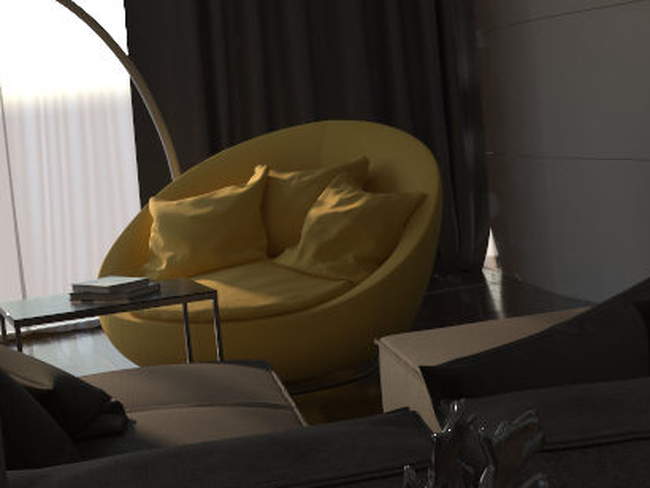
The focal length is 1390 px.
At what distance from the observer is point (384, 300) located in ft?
16.9

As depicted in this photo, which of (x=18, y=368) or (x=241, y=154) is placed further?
(x=241, y=154)

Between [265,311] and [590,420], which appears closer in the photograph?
[590,420]

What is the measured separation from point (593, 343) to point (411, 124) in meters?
5.78

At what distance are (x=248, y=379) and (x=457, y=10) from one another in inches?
184

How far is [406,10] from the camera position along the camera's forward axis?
781 centimetres

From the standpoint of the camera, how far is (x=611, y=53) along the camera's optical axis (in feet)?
20.4

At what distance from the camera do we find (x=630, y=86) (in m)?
6.10

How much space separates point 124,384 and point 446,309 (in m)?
3.54

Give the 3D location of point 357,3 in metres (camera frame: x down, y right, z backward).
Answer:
(-1.32, 0.18, -7.57)

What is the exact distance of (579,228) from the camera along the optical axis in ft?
22.1

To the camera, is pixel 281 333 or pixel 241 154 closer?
pixel 281 333

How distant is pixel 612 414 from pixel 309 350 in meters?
3.39

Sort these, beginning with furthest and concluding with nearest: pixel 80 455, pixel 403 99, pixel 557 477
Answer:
1. pixel 403 99
2. pixel 80 455
3. pixel 557 477

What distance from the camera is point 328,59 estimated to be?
7.66 metres

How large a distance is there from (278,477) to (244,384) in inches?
74.3

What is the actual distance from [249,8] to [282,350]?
2.75 meters

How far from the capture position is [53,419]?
8.88 feet

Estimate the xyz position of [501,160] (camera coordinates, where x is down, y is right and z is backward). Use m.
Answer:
(-0.46, 0.99, -7.73)

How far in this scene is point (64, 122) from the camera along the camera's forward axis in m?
7.41

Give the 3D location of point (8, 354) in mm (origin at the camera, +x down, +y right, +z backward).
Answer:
(231, -668, -3036)

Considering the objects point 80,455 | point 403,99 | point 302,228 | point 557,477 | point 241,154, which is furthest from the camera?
point 403,99

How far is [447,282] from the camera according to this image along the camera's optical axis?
785 cm
